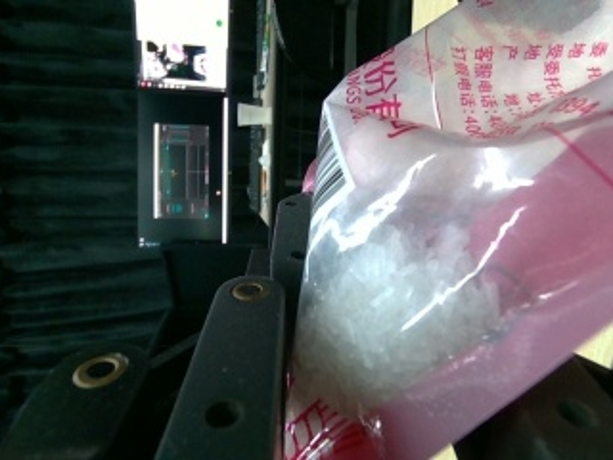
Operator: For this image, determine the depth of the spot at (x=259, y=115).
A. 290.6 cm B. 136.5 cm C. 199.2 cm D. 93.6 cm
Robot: B
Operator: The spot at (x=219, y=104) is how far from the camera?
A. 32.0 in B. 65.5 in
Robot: B
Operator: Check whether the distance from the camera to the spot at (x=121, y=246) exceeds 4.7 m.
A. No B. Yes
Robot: A
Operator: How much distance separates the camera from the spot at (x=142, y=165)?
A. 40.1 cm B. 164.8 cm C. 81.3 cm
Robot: B
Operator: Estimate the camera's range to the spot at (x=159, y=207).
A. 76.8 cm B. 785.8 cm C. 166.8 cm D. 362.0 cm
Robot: C
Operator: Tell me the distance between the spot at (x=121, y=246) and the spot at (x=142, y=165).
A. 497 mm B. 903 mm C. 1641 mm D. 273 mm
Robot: A
